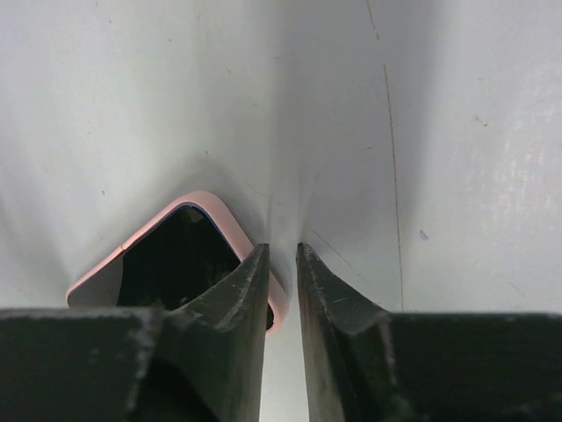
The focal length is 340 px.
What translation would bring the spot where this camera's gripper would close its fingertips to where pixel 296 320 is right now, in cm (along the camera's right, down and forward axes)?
(0.7, 3.5, 1.6)

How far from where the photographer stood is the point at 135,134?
166 millimetres

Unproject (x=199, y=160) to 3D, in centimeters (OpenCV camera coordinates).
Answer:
(-3.9, -2.4, 15.6)

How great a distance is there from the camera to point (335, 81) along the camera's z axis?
12.2 centimetres

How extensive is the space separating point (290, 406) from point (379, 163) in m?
0.143

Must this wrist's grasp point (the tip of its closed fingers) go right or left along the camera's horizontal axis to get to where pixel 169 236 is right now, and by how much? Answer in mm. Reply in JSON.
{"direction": "left", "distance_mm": 54}

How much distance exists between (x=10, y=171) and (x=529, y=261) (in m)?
0.282

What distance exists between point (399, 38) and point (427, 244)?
0.238 ft

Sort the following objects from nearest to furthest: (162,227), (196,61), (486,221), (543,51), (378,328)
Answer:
1. (378,328)
2. (543,51)
3. (486,221)
4. (196,61)
5. (162,227)

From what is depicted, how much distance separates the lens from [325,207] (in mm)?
140

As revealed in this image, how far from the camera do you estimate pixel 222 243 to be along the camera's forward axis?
0.152 m

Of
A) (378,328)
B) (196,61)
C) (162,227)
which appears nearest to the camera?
(378,328)

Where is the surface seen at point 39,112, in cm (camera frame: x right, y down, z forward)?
(-13.6, -5.6, 18.8)

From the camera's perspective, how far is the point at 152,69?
0.150 meters

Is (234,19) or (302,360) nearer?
(234,19)

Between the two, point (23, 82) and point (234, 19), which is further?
point (23, 82)

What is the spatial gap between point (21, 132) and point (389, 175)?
20.9cm

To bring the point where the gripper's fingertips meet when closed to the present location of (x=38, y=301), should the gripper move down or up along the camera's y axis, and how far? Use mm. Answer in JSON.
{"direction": "down", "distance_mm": 51}

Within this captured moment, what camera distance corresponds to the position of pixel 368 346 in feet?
0.115

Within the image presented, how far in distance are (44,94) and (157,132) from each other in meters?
0.076

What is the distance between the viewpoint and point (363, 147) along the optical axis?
12.6cm

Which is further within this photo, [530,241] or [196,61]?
[196,61]

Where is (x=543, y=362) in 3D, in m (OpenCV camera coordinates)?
(0.024, 0.014, 0.031)

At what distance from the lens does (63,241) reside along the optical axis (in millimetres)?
220

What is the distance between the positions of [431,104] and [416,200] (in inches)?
1.32

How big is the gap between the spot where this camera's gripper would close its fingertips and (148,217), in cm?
7.9

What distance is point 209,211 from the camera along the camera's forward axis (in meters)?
0.150
